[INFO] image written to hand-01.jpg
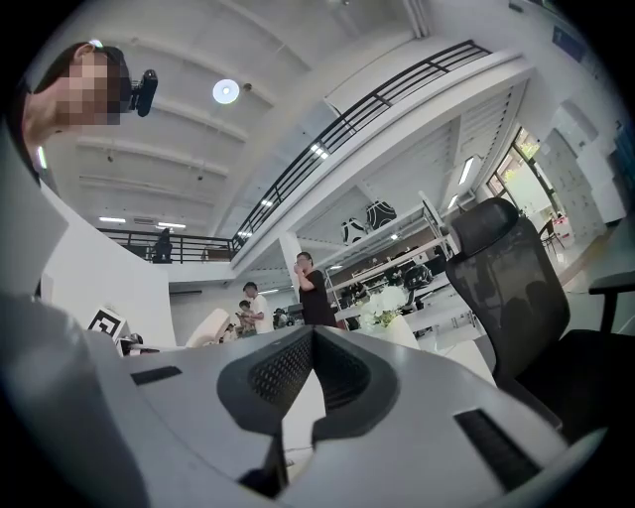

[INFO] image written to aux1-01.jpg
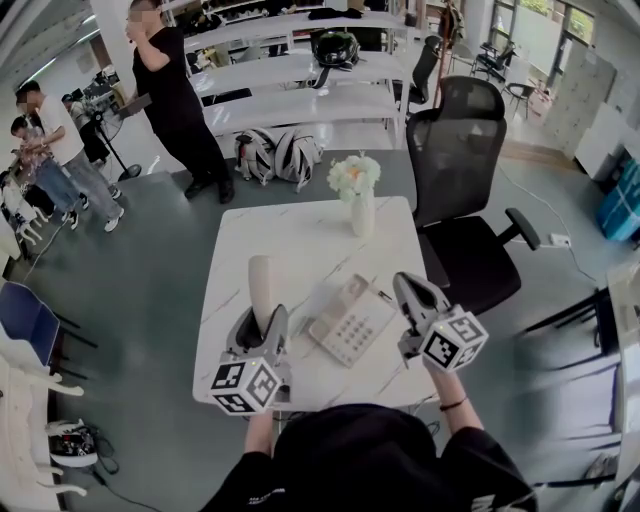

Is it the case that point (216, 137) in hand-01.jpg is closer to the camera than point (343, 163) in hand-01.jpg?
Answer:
No
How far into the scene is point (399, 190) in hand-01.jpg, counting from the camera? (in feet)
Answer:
Maybe 9.2 feet.
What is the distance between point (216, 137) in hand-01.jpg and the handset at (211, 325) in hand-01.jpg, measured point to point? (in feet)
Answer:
Somewhere around 18.9 feet.
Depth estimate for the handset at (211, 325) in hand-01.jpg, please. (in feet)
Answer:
It's roughly 0.7 feet from the lens.
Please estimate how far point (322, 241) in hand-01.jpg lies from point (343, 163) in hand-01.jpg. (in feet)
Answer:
Estimated: 8.5 feet.
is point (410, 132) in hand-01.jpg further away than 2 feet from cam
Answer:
Yes
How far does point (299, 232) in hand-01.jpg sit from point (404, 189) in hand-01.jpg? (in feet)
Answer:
Roughly 8.3 feet in a straight line.
